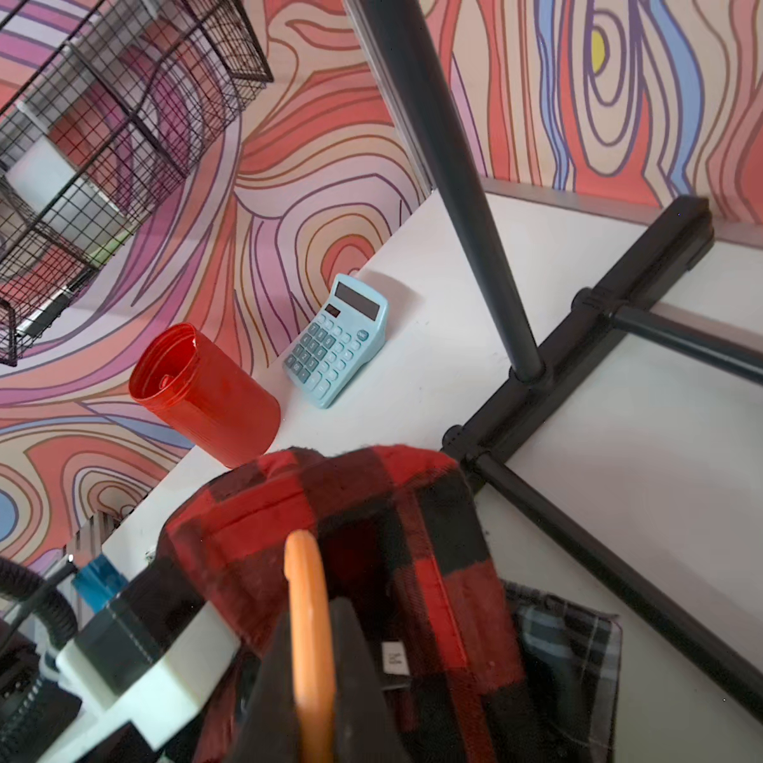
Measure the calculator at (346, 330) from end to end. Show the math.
Actual size ≈ 14.4 cm
Edge pixels: (306, 393), (373, 289)
Size in pixels = sqrt((373 - 306)^2 + (393 - 289)^2) = 124 px
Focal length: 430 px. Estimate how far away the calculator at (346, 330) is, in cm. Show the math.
Distance = focal length * actual size / size in pixels = 430 * 14.4 / 124 = 49.9 cm
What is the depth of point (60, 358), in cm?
55.9
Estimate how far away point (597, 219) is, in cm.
44.5
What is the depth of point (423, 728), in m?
0.13
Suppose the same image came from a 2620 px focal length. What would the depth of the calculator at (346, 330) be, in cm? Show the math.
Distance = focal length * actual size / size in pixels = 2620 * 14.4 / 124 = 304.3 cm
